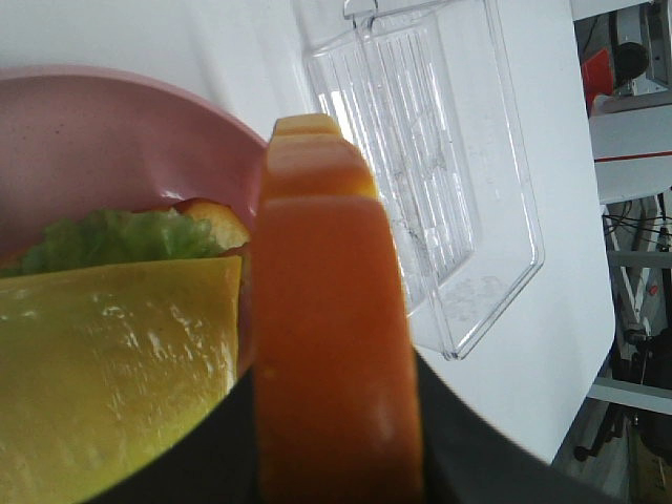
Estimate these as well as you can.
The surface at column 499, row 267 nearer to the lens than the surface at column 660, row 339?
Yes
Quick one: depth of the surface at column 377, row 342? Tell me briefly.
It's about 6.3 centimetres away.
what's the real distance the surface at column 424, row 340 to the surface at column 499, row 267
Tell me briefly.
They're about 10.5 centimetres apart.
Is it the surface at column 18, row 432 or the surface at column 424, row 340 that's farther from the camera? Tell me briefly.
That's the surface at column 424, row 340.
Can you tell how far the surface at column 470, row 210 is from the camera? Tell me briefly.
It's 39.8 centimetres away.
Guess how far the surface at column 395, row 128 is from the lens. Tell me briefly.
Its depth is about 32.3 centimetres.
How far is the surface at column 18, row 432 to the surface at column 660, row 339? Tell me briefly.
Approximately 244.1 centimetres.
